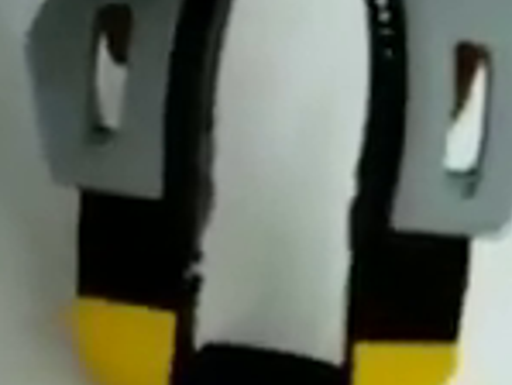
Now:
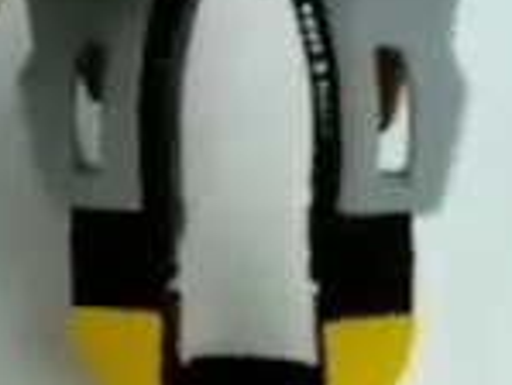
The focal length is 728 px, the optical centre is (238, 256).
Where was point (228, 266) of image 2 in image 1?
[258, 239]
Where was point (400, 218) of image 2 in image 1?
[459, 239]
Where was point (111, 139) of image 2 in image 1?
[135, 106]
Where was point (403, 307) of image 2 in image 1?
[449, 333]
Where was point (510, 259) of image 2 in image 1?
out of view
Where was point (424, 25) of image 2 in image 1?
out of view
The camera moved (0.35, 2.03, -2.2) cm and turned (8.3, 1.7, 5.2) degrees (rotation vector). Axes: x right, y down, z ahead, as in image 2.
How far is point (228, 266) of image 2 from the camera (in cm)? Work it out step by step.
In image 1: (258, 239)
Lens distortion: small
Without the rotation = (258, 239) rotated by (-8.3, -1.7, -5.2) degrees = (240, 344)
Shift in y = 344 − 266 = 78 px
Pixels from centre = 344 − 256 = 88 px
Depth = (focal length × move down − pixels from centre × move ahead) / shift = (728 × 2.03 − 88 × (-2.2)) / 78 = (1477.84 − (-193.6)) / 78 = 1671.44 / 78 = 21.4 cm
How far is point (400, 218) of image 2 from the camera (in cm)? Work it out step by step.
In image 1: (459, 239)
Lens distortion: too large to triangulate
Depth by eye ≈ 15.3 cm
